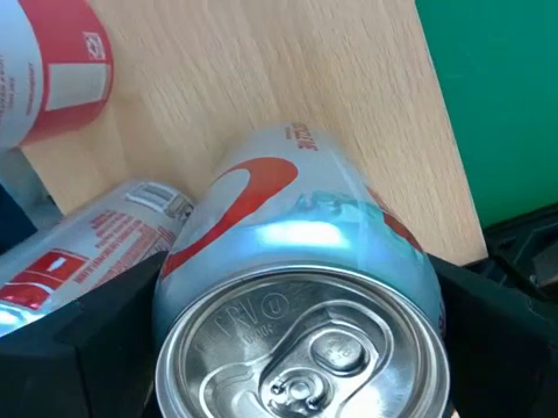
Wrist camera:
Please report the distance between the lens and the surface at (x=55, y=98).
It's about 12.6 cm away.
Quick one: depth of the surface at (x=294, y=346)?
The depth is 7.6 cm.
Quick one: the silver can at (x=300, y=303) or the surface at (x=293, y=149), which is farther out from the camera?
the surface at (x=293, y=149)
